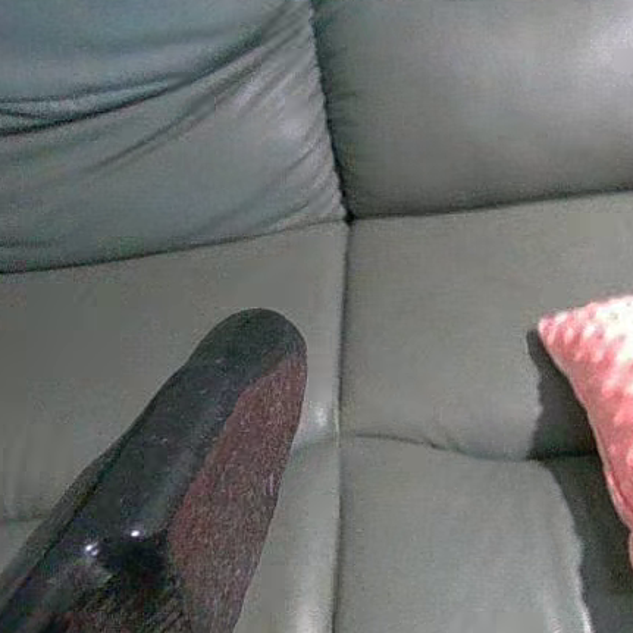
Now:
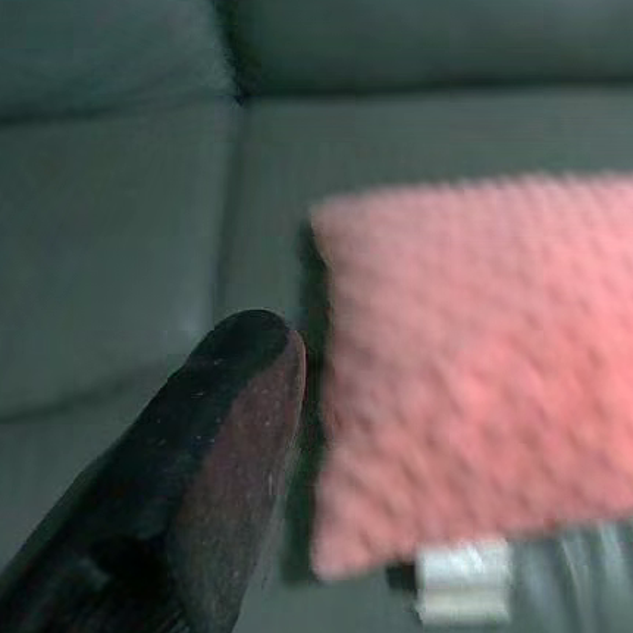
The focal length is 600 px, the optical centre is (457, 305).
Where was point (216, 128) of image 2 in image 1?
[331, 246]
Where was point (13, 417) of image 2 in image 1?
hidden
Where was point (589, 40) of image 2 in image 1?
out of view
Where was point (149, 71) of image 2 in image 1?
[277, 203]
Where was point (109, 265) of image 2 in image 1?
hidden
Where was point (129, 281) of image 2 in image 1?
hidden
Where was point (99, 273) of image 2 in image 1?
hidden
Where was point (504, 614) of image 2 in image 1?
out of view
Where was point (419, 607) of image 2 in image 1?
out of view
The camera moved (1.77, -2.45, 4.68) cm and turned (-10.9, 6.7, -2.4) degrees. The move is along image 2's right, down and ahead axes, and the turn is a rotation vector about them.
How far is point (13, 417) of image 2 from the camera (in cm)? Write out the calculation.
Match in image 1: hidden, so can't triangulate
Depth by eye ≈ 37.1 cm
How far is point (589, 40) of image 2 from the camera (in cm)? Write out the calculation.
Match in image 1: out of view, so can't triangulate
Depth by eye ≈ 53.7 cm
